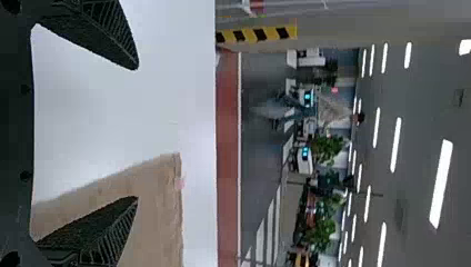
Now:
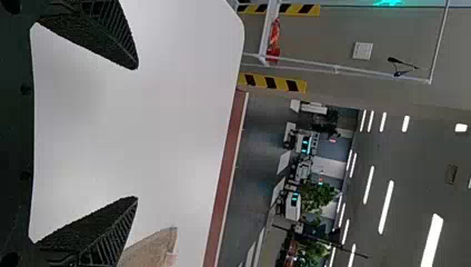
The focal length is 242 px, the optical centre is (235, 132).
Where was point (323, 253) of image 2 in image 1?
[340, 201]
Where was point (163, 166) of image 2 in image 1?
[154, 89]
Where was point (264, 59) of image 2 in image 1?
[249, 9]
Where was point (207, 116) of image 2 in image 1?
[190, 42]
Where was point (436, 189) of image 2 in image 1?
[443, 116]
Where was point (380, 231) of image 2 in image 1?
[392, 169]
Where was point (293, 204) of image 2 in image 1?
[305, 158]
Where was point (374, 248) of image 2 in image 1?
[389, 186]
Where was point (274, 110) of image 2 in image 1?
[271, 68]
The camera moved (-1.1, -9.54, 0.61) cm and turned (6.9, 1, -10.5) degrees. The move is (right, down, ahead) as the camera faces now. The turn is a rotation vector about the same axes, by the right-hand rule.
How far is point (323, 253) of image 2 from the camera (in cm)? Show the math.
Same point in image 1: (340, 201)
Lens distortion: small
Corrected for the turn = (340, 201) rotated by (-6.9, -1, 10.5) degrees = (322, 252)
Disparity in x = 322 − 323 = -1 px, too small to triangulate
Depth ≈ 1117.9 cm
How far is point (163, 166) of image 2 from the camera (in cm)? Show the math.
Same point in image 1: (154, 89)
Lens distortion: small
Corrected for the turn = (154, 89) rotated by (-6.9, -1, 10.5) degrees = (157, 104)
Disparity in y = 104 − 166 = -62 px
Pixels from centre = 104 − 132 = -28 px
Depth = (focal length × move down − pixels from centre × move ahead) / disparity = (242 × (-9.54) − (-28) × 0.61) / (-62) = (-2308.68 − (-17.08)) / (-62) = -2291.6 / (-62) = 37.0 cm
